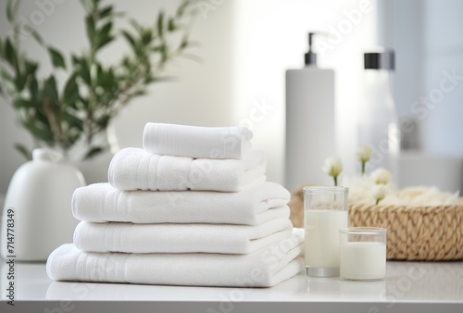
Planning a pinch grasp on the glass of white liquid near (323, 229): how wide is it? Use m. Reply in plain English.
roughly 0.06 m
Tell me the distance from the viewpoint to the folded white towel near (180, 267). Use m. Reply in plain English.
It's about 1.46 m away.
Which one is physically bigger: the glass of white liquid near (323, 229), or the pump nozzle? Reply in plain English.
The glass of white liquid comes out bigger.
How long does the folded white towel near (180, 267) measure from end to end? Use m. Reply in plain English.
About 0.33 m.
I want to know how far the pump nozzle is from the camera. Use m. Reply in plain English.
Close to 1.91 m.
